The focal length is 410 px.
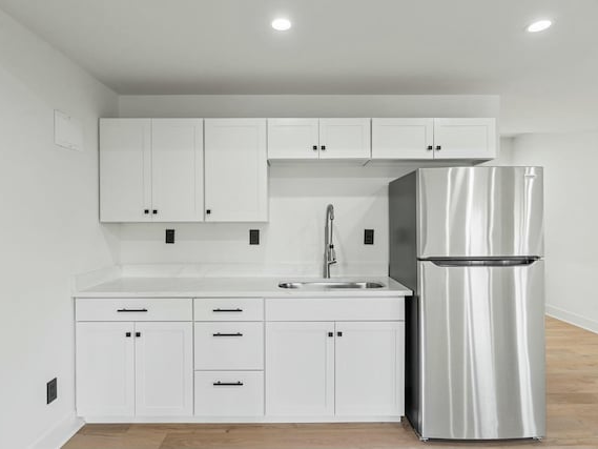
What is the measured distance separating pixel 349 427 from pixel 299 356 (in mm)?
554

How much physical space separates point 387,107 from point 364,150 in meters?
0.57

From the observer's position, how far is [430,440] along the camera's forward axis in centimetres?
244

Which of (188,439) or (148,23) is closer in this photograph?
(148,23)

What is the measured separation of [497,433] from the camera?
2389 mm

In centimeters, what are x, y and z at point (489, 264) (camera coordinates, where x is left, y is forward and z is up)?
(-112, 240, -23)

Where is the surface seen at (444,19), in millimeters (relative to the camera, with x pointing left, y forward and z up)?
(-716, 2013, 1012)

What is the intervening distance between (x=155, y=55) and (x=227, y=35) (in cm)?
54

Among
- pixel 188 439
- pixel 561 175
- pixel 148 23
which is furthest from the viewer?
pixel 561 175

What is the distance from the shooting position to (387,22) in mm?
2039

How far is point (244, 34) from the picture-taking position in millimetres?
2167

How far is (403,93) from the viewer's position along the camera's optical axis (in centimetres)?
314

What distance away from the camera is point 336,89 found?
9.99 ft

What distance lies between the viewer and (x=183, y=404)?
2.55 meters

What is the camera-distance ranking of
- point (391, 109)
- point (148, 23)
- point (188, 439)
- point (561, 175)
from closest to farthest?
1. point (148, 23)
2. point (188, 439)
3. point (391, 109)
4. point (561, 175)

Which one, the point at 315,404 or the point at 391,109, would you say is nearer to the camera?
the point at 315,404

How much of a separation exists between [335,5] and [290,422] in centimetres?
241

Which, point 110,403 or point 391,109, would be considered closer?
point 110,403

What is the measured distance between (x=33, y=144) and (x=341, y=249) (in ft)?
7.02

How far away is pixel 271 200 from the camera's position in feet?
10.6

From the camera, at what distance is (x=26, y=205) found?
208cm

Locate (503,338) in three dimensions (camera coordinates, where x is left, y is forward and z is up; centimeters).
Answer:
(-120, 238, -66)

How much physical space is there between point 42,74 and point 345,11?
1.66m
